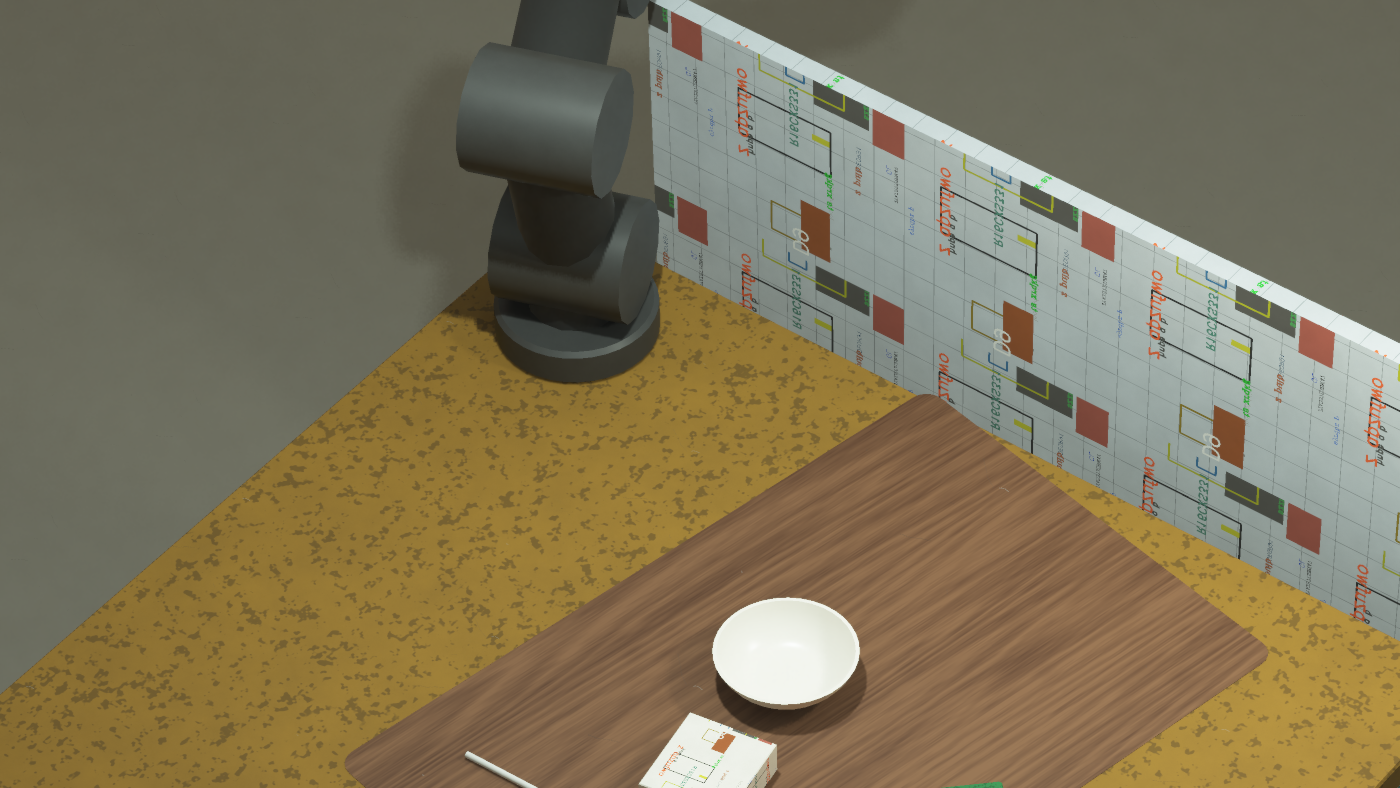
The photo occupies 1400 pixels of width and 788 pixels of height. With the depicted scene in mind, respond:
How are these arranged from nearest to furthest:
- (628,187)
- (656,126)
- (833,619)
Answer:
(833,619) → (656,126) → (628,187)

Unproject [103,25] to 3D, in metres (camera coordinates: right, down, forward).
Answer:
(-0.656, -0.405, 6.517)

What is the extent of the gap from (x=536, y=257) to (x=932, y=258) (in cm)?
37.2

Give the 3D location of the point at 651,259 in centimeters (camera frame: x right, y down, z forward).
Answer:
(-4.0, -11.2, 493.2)

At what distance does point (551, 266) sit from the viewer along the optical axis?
4861mm

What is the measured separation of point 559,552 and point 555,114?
36.1 centimetres

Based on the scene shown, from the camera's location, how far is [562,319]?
491.1 centimetres

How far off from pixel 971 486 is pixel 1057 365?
22.3 cm

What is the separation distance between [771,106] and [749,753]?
70.4 cm

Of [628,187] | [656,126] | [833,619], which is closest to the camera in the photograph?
[833,619]

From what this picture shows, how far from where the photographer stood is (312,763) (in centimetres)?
462.2

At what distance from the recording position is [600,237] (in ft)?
15.892

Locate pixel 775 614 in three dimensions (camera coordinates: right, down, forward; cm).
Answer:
(6.0, 17.5, 469.6)

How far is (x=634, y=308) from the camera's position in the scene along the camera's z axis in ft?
16.112

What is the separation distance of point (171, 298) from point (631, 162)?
20.47 inches

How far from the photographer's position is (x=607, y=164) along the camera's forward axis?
15.546 ft

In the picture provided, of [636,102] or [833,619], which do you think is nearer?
[833,619]

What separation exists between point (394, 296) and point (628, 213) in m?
1.356

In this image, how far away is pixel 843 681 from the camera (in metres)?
4.628

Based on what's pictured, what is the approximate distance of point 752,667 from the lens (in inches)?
184.23

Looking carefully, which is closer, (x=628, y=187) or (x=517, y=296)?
(x=517, y=296)

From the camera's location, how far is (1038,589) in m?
4.740
